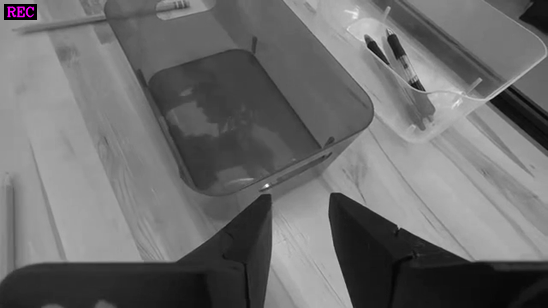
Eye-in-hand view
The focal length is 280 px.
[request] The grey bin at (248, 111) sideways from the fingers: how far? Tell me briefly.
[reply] Something like 0.037 meters to the left.
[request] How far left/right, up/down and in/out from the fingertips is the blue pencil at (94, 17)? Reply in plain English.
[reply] Approximately 0.216 meters to the left, 0.092 meters up and 0.254 meters forward.
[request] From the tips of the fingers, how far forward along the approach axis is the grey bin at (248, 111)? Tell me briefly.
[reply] Roughly 0.183 meters ahead of the tips.
